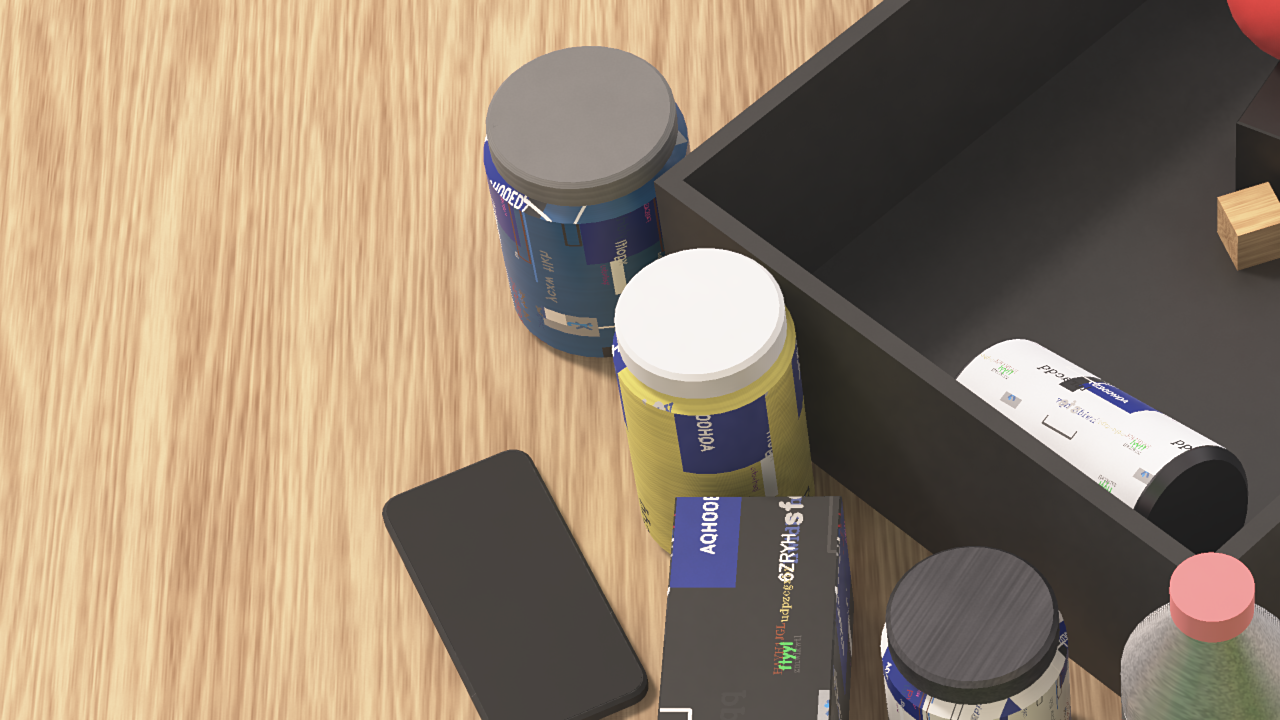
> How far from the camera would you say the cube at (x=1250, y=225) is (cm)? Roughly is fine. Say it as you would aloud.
One hundred seventy-four centimetres.
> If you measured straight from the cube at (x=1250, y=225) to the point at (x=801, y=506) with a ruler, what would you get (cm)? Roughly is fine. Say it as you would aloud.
Twenty-six centimetres.
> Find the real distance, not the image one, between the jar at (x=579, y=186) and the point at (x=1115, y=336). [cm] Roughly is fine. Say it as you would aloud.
Twenty-four centimetres.
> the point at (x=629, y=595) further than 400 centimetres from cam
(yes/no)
No.
